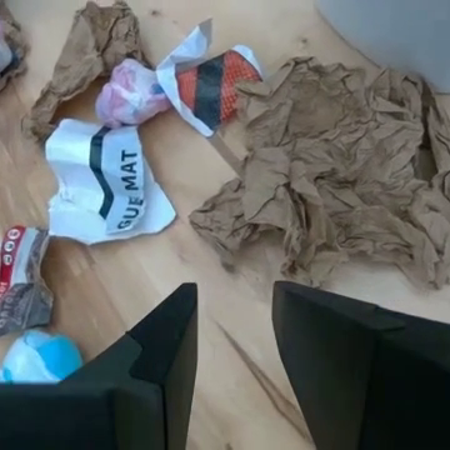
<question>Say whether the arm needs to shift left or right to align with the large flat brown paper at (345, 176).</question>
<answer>Right</answer>
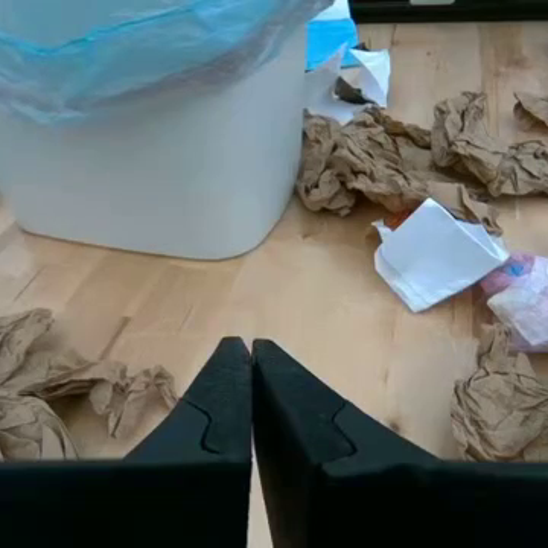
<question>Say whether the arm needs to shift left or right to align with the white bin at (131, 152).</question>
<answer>Left</answer>
